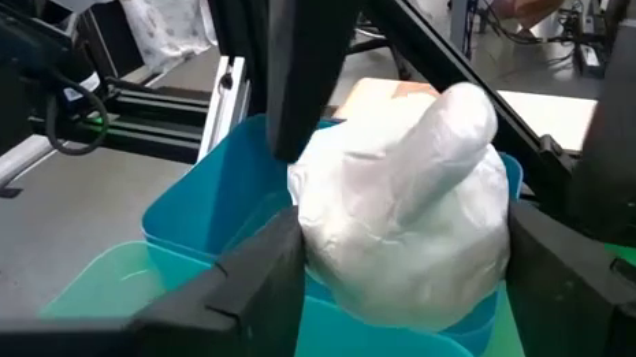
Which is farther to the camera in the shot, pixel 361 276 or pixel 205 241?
pixel 205 241

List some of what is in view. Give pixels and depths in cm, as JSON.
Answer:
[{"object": "teal bins", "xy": [199, 203], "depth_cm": 27.5}, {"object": "garlic bulb", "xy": [404, 230], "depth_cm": 9.2}]

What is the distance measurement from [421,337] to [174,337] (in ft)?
0.470

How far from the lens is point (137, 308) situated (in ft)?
0.778

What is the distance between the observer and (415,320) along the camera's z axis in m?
0.096

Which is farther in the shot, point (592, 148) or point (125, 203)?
point (125, 203)

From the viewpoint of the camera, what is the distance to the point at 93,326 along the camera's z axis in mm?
37

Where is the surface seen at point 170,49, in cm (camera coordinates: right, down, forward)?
(-80.3, -70.3, 240.8)

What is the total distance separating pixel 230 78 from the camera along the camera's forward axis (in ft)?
0.996

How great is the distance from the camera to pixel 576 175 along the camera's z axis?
0.131m

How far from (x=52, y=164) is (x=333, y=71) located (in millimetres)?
2035

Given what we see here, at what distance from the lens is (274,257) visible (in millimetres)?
78

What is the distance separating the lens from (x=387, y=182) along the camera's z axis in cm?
9.2

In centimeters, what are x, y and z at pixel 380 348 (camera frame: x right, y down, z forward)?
(2.6, 7.0, 18.5)

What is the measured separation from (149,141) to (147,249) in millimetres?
201

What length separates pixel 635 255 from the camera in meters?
0.259

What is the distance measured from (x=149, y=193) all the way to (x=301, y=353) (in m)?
1.492

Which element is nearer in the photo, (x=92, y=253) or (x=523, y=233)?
(x=523, y=233)
